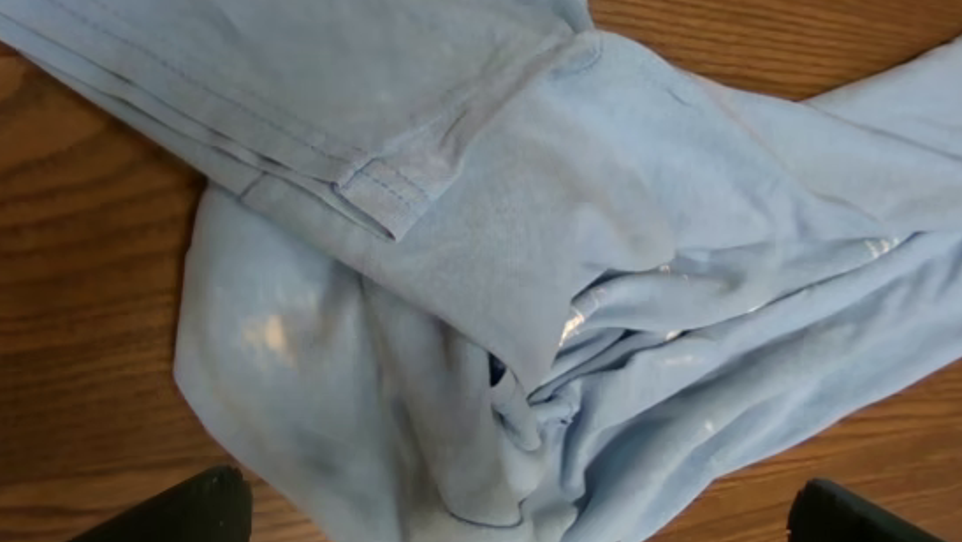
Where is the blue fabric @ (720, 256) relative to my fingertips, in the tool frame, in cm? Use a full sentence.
Using the gripper's own axes, the move from the fingertips to the blue fabric @ (720, 256) is 9.0 cm to the right, 2.7 cm down and 17.4 cm forward.
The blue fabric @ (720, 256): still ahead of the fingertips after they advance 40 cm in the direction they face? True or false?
false
